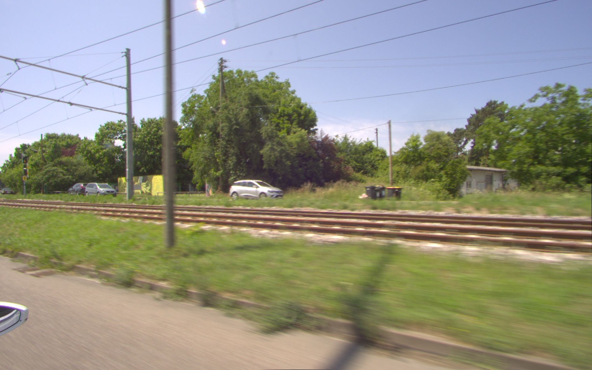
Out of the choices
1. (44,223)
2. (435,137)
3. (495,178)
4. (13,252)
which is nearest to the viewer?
(13,252)

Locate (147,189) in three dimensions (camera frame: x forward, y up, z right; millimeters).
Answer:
(46233, 242, -22710)

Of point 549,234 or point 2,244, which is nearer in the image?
point 549,234

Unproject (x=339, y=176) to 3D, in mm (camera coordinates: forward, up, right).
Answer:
(31581, 1424, 4509)

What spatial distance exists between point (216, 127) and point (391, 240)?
2399 centimetres

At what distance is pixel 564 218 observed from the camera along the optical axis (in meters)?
8.89

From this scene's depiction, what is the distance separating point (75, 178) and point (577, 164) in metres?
65.8

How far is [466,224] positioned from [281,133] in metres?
22.0

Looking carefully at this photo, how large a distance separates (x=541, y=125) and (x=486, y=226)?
21.4 metres

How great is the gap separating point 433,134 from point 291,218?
2918 centimetres

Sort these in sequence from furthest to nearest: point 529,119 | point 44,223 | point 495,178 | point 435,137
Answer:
1. point 495,178
2. point 435,137
3. point 529,119
4. point 44,223

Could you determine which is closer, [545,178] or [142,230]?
[142,230]

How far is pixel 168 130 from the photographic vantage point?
5692 mm

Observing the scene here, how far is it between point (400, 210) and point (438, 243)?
19.1 feet

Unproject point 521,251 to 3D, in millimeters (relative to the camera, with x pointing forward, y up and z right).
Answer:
(5085, -986, 3781)

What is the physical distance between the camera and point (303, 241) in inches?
231

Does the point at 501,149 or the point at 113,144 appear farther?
the point at 113,144

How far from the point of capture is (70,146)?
222 feet

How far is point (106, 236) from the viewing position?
7.39 metres

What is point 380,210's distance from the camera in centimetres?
1185

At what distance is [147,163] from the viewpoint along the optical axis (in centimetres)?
5830

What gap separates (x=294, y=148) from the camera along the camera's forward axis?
2941 cm

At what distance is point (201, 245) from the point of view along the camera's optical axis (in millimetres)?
6211
